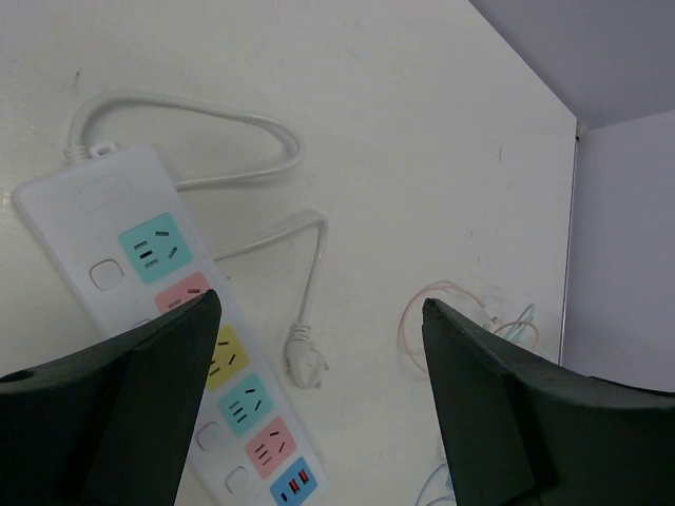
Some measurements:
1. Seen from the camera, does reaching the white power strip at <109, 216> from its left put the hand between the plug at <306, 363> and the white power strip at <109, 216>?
No
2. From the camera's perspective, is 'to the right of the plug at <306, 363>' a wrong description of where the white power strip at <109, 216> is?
Yes
